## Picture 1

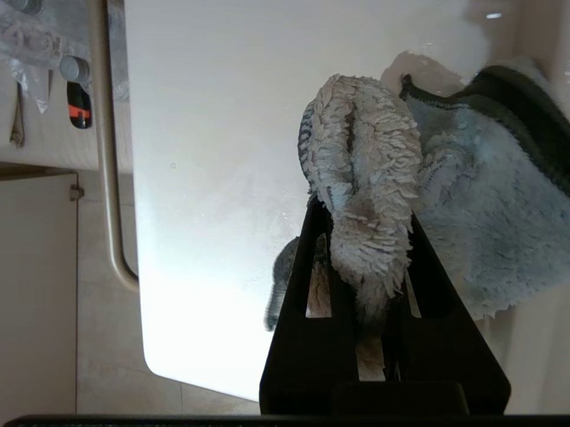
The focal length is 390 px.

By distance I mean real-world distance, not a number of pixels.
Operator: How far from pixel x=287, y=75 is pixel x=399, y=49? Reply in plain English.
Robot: roughly 65 millimetres
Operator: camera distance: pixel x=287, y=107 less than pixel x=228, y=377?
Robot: Yes
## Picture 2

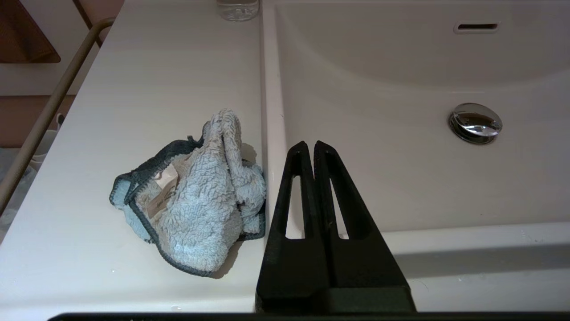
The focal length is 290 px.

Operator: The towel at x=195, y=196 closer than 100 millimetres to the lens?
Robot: No
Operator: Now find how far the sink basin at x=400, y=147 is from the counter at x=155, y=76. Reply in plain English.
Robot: Best guess: 328 millimetres.
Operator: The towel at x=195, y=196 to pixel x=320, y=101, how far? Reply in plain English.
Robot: I get 250 millimetres.
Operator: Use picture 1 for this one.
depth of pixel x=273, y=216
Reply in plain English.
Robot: Roughly 241 millimetres from the viewpoint.
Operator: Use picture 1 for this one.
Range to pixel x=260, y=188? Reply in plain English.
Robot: I'd estimate 242 millimetres.
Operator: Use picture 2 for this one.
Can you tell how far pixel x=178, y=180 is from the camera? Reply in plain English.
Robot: Looks like 216 millimetres.
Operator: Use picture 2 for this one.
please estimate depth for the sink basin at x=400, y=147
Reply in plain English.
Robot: It's roughly 365 millimetres from the lens.
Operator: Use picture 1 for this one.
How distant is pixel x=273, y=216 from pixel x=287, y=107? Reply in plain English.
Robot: About 66 millimetres, straight-line.
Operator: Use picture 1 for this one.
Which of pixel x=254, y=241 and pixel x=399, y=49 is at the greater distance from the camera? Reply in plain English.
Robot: Looks like pixel x=254, y=241.
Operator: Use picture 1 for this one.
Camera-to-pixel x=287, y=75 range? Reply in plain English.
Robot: Close to 227 millimetres.
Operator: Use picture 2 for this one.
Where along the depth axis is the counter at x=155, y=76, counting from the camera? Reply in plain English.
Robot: About 376 millimetres from the camera.
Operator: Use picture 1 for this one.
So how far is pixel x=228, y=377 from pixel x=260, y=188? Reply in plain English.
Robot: ~134 millimetres
